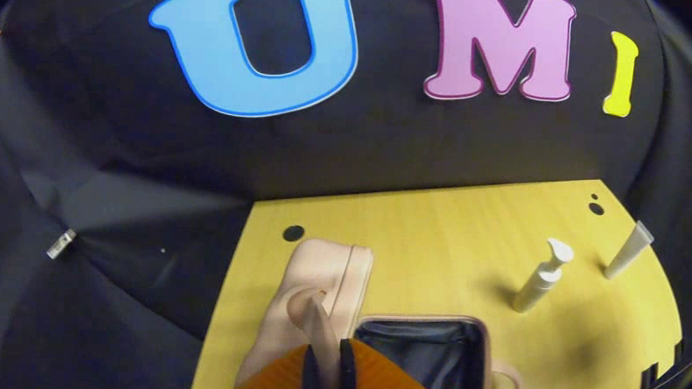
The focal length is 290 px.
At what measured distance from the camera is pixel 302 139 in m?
0.545

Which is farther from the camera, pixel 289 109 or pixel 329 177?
pixel 329 177

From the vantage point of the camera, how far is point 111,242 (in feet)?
1.685

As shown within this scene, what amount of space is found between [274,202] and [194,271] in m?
0.333

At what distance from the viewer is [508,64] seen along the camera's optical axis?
0.413 meters

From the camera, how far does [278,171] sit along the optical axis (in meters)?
0.625

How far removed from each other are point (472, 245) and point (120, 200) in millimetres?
842

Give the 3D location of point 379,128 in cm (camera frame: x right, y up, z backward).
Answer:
(6.5, 14.5, -53.6)

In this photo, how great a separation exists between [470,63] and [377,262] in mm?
481

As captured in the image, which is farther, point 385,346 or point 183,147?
point 183,147

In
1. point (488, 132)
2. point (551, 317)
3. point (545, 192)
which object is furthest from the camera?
point (545, 192)

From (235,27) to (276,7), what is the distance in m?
0.068

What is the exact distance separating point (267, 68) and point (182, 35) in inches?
6.30

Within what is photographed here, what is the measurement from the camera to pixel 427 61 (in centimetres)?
42.0

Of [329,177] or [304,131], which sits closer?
[304,131]

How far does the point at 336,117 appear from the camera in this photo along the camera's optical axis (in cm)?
50.5

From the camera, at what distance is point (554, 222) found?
59.5cm

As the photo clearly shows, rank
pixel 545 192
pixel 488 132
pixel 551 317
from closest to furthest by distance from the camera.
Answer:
pixel 551 317 < pixel 488 132 < pixel 545 192

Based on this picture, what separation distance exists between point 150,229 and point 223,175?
10.75 inches

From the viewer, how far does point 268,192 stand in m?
0.699

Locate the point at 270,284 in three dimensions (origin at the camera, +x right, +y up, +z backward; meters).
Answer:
(-0.157, -0.213, -0.554)

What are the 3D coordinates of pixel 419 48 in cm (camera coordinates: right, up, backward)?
(12.0, 27.3, -39.9)

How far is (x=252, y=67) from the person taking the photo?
0.392 m
